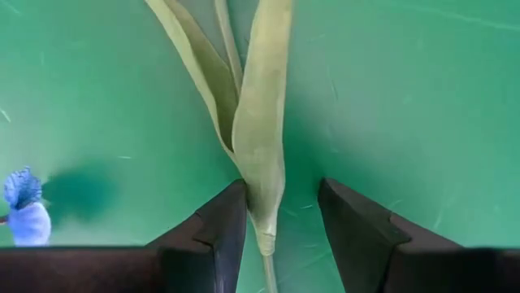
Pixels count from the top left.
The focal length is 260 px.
how far is the pale green leaf seen at x=259, y=195 away from the gripper tips
Reply in plain English. That's about 0.012 metres.
